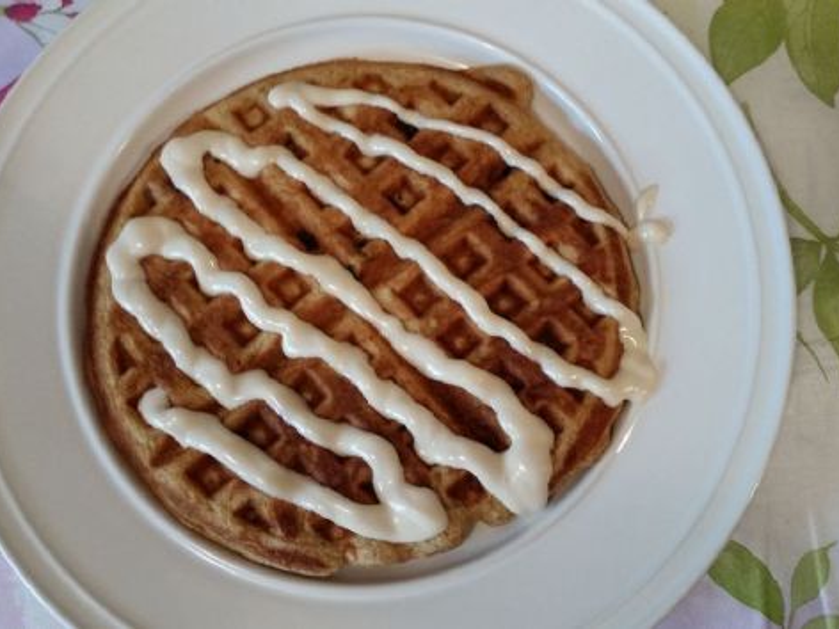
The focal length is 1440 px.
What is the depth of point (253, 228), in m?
0.448
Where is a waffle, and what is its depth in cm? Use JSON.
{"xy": [390, 285], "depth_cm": 44.0}
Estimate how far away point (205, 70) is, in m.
0.460
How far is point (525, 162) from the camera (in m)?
0.445
